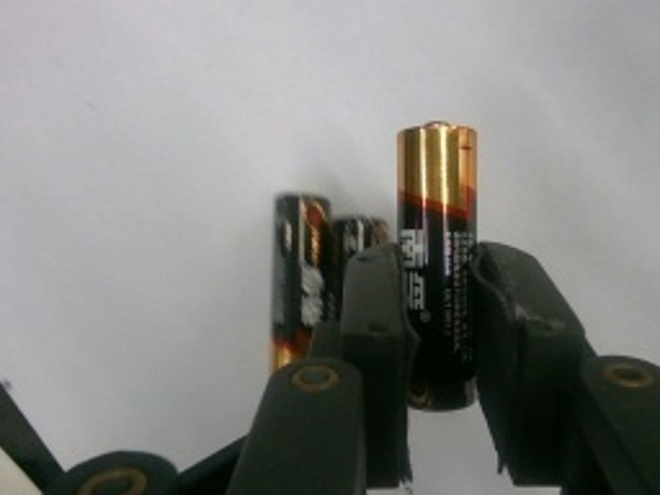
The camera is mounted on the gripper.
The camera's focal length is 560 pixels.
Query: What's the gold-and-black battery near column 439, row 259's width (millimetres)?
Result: 12
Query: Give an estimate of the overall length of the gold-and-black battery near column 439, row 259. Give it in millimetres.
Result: 48
